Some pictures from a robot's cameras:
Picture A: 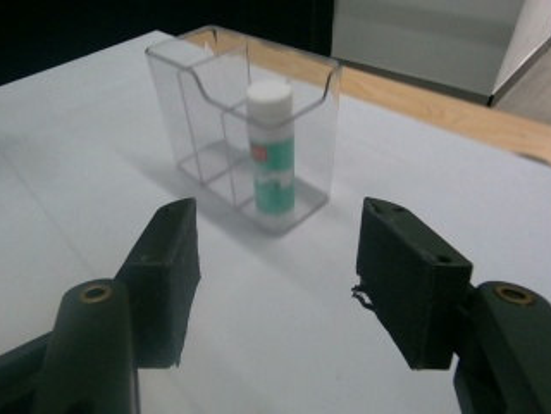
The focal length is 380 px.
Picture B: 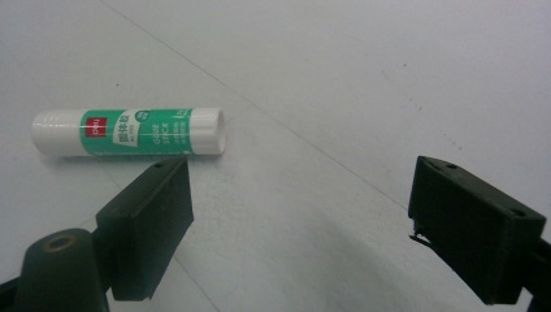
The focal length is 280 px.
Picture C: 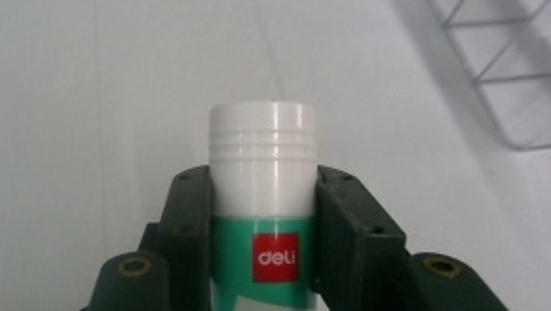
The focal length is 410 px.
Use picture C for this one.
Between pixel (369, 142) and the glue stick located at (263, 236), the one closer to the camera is the glue stick located at (263, 236).
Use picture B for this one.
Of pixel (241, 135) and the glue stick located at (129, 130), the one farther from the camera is pixel (241, 135).
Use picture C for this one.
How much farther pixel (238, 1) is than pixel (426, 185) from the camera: 45 millimeters.
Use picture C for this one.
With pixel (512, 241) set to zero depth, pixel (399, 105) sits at 30 millimeters.
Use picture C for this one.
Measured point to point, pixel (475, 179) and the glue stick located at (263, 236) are 157 millimeters apart.
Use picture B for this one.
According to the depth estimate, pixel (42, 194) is 147 millimeters from the camera.
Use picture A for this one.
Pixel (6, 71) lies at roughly 860 millimeters from the camera.
